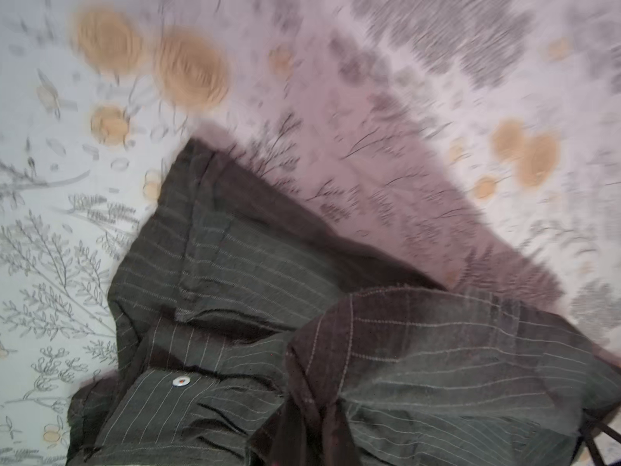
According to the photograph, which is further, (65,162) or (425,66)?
(425,66)

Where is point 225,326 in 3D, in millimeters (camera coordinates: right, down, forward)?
(-63, 65, 192)

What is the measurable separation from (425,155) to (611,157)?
0.205m

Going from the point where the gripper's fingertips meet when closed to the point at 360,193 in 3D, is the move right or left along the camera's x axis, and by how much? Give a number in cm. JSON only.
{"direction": "right", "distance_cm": 3.7}

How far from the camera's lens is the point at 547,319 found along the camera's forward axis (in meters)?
0.241

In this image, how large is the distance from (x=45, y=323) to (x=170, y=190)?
12.1 cm

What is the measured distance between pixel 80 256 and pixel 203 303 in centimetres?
8.0

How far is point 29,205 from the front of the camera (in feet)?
0.511

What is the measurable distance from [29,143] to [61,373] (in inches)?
5.84

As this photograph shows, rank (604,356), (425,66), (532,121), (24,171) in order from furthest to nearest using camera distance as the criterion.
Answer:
(604,356) → (532,121) → (425,66) → (24,171)

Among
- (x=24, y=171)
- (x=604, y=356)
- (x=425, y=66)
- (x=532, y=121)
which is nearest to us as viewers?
(x=24, y=171)

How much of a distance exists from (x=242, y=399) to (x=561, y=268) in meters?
0.349

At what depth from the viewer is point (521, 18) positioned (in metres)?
0.189

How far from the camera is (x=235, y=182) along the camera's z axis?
171mm

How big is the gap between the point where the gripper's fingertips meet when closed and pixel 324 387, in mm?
13

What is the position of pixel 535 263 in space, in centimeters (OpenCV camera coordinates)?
(23.5, 3.0, 26.6)

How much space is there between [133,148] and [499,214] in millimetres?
291

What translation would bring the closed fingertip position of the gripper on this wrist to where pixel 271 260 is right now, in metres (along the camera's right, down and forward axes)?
(-0.029, -0.036, 0.089)

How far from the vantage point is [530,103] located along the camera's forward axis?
0.211 metres

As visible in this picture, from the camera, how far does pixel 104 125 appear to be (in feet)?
0.503

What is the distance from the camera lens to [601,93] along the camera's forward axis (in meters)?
0.223

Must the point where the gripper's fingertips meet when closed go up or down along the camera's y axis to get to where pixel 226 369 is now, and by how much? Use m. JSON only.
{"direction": "down", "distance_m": 0.044}

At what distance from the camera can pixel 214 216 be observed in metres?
0.171

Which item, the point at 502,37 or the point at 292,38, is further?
the point at 502,37

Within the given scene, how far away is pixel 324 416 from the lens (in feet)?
0.239

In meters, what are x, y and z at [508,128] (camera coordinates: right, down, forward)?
(0.162, -0.079, 0.213)

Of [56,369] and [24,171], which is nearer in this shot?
[24,171]
